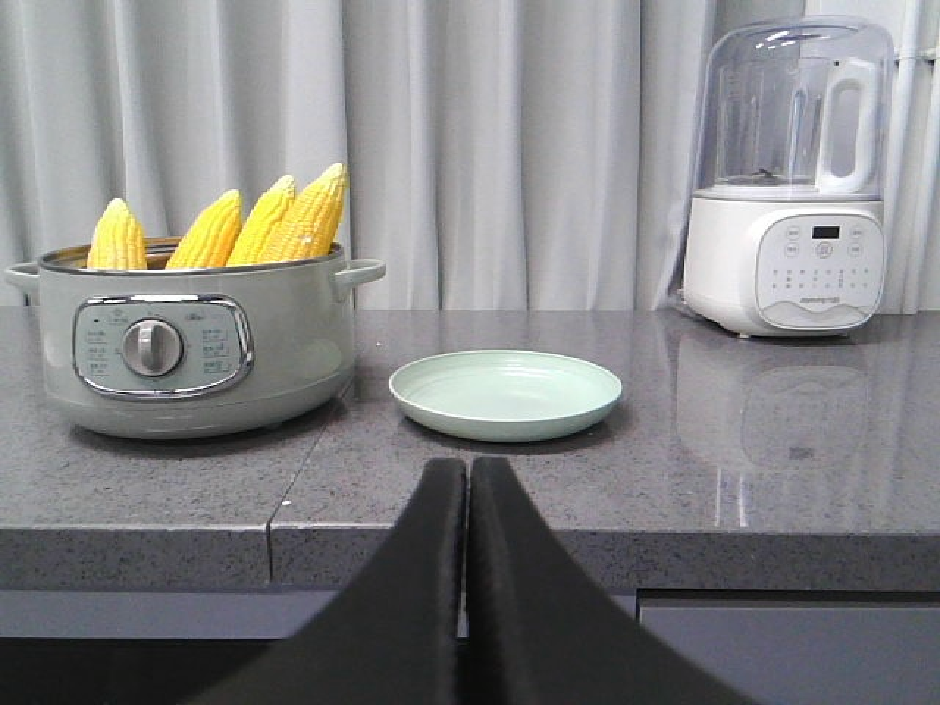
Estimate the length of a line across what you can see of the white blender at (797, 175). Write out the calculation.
Physical size ≈ 22.5 cm
Opposite edges: (696, 172), (882, 179)
Size in the image = √((882 - 696)² + (179 - 172)²) = 186 px
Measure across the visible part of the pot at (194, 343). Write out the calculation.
Physical size ≈ 12.5 cm
Opposite edges: (194, 269), (194, 436)
Size in the image = 436 - 269 = 167 px
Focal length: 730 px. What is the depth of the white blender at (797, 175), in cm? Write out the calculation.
Depth = focal length × physical size / size in the image = 730 × 22.5 / 186 = 88.3 cm
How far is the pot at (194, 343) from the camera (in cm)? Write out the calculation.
Depth = focal length × physical size / size in the image = 730 × 12.5 / 167 = 54.6 cm
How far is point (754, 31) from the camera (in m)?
0.884
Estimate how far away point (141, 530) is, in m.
0.442
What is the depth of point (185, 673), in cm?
48.4
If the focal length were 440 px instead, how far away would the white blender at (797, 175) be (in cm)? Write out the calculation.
Depth = focal length × physical size / size in the image = 440 × 22.5 / 186 = 53.2 cm
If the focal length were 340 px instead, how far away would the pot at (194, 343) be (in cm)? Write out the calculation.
Depth = focal length × physical size / size in the image = 340 × 12.5 / 167 = 25.4 cm
